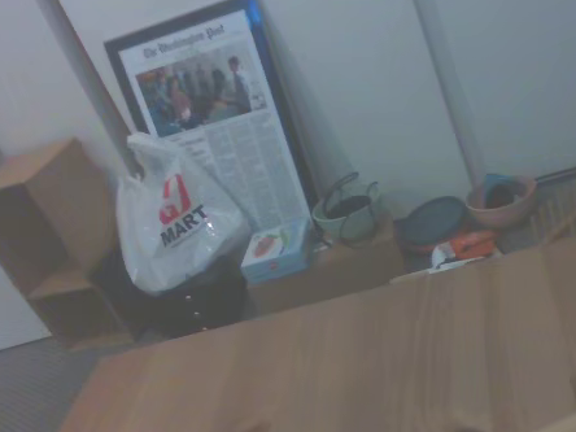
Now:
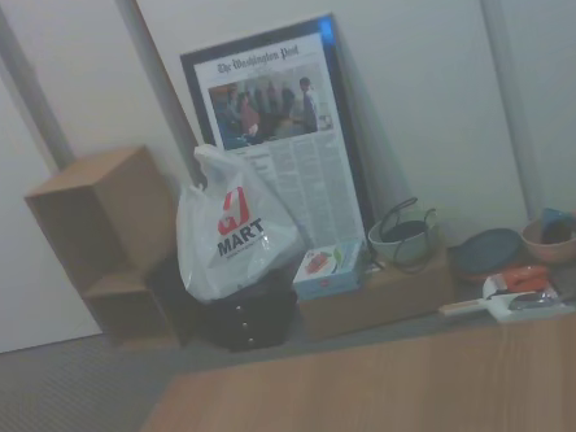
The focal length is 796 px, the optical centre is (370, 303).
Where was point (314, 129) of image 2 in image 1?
[248, 109]
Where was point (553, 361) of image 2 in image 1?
[474, 306]
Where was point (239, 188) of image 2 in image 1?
[177, 175]
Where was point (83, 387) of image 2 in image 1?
[35, 390]
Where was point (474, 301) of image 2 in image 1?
[423, 271]
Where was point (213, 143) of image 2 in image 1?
[146, 131]
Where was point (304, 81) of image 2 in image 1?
[233, 60]
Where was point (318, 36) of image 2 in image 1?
[243, 14]
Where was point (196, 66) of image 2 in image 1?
[121, 53]
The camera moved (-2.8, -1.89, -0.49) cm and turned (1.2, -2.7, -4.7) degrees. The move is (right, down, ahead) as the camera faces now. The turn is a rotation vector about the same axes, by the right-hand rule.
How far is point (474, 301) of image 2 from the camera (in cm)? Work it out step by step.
Same point in image 1: (423, 271)
Lens distortion: small
Without the rotation = (423, 271) rotated by (-1.2, 2.7, 4.7) degrees = (463, 294)
Disparity in x = 463 − 474 = -11 px
Pixels from centre = 463 − 370 = 93 px
Depth = (focal length × move right − pixels from centre × move ahead) / disparity = (796 × (-2.8) − 93 × (-0.49)) / (-11) = (-2228.8 − (-45.57)) / (-11) = -2183.23 / (-11) = 198.5 cm
